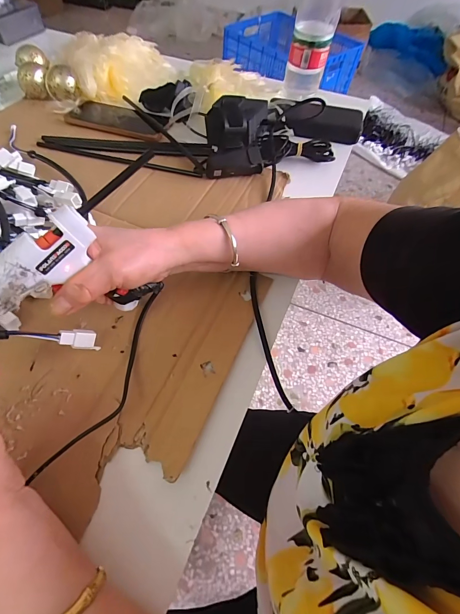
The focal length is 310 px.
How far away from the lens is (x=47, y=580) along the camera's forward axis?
16.8 cm

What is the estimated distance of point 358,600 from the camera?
0.182m

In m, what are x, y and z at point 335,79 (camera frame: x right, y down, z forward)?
(0.595, -1.308, 1.805)

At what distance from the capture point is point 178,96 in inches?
19.90

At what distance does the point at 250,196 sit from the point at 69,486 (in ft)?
1.240

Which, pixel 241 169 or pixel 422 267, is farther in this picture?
pixel 241 169

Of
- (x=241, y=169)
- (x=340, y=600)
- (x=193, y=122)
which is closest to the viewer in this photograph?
(x=340, y=600)

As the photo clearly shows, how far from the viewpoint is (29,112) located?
494 millimetres

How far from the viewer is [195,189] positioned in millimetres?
426

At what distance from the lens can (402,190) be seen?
4.220 ft

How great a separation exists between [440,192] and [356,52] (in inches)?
45.79

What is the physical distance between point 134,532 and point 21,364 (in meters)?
0.176

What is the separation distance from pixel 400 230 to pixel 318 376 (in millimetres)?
926

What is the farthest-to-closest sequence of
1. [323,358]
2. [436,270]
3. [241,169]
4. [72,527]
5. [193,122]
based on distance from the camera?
1. [323,358]
2. [193,122]
3. [241,169]
4. [436,270]
5. [72,527]

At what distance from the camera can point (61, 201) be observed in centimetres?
35.1

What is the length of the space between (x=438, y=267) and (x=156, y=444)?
282 mm

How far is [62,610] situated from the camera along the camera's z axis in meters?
0.165

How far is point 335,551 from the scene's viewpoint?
0.688 ft

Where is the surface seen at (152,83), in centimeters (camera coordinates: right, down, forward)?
(-16.0, -45.4, 60.6)

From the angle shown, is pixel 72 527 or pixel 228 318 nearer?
pixel 72 527

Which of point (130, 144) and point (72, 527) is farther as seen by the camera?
point (130, 144)

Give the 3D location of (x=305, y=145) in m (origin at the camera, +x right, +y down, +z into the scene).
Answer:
(0.111, -0.244, 0.473)

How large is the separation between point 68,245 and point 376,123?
243.8 cm
